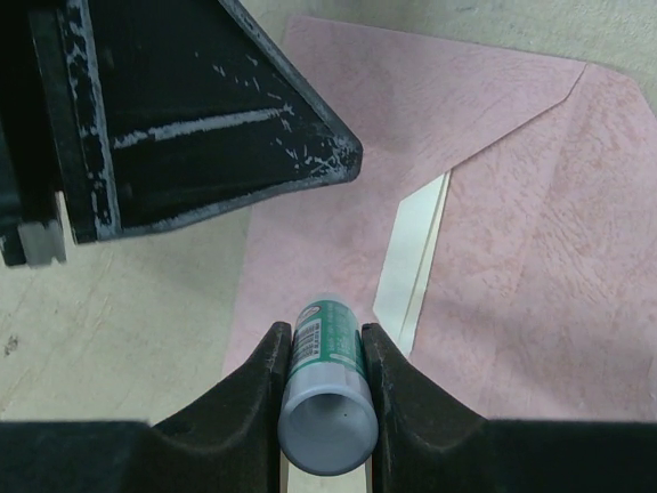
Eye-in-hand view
Teleop here, how wide is the glue stick so I can set the jaws? Use millimeters.

around 17 millimeters

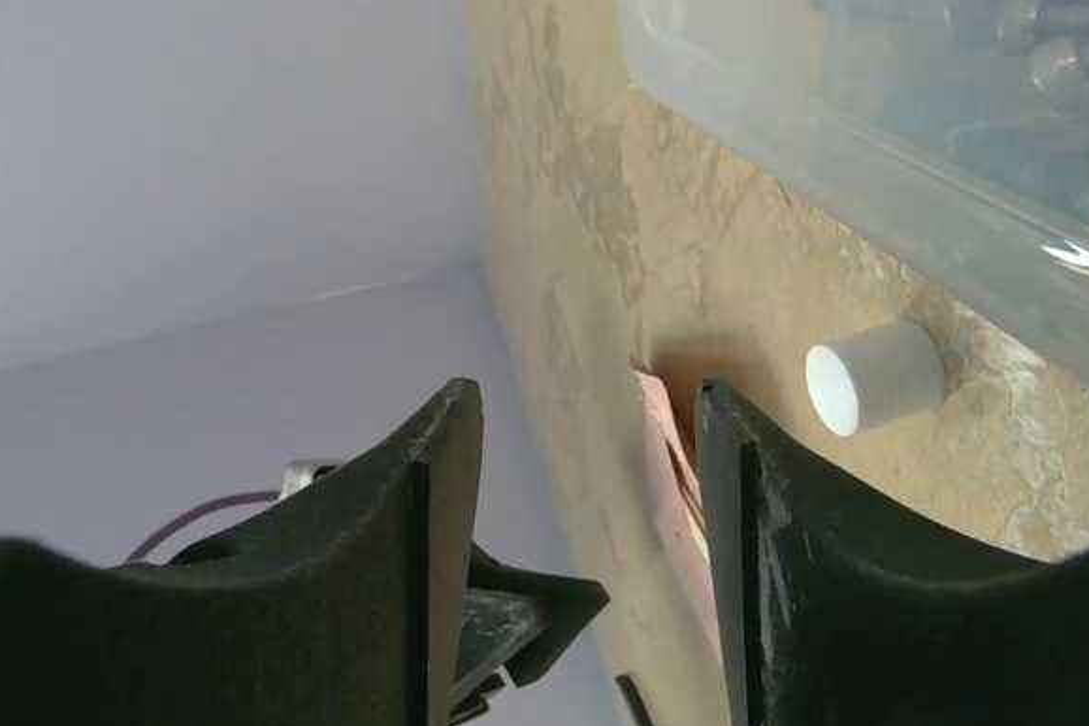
Teleop here, how wide is the small white cylindrical cap so I can set the jaws? Use millimeters.

around 18 millimeters

